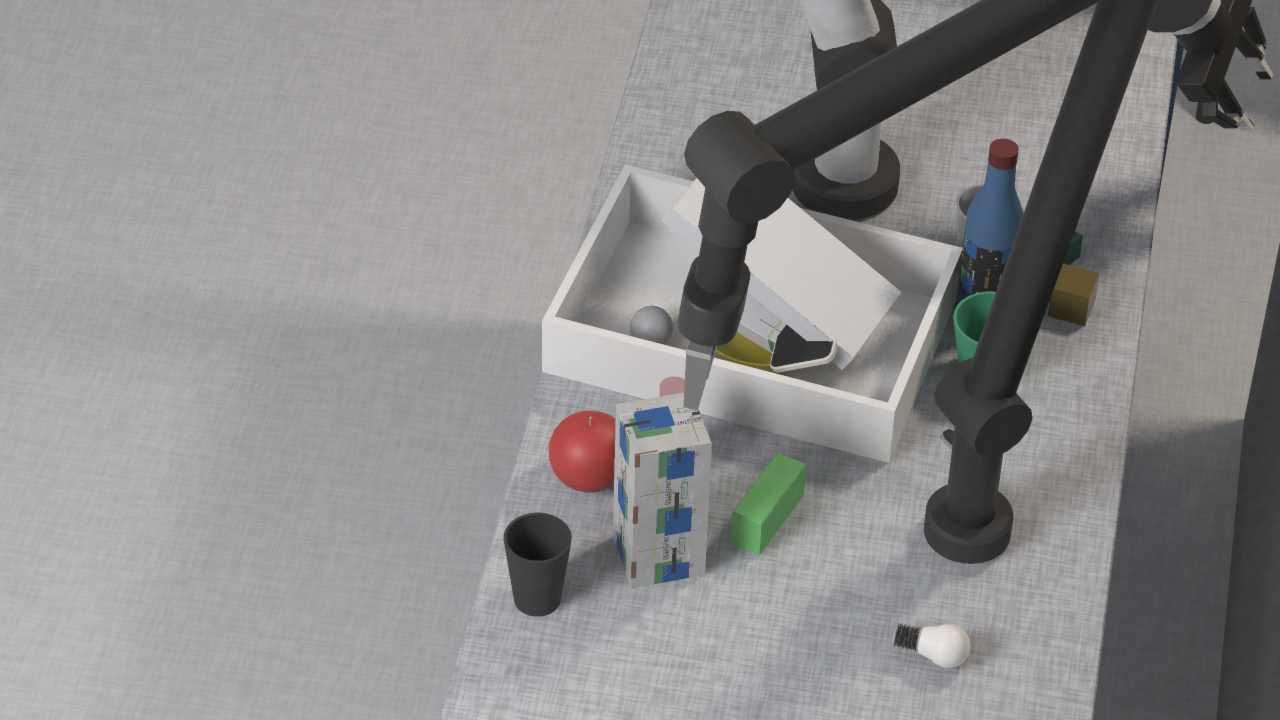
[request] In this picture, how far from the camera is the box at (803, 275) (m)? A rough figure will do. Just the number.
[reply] 3.7
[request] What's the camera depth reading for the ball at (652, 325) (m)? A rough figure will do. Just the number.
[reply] 3.8
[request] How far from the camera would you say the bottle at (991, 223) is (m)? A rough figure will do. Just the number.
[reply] 3.7
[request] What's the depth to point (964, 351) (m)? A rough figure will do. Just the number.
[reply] 3.7
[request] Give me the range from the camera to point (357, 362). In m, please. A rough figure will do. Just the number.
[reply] 4.7
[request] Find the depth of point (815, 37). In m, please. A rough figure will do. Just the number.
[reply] 3.8
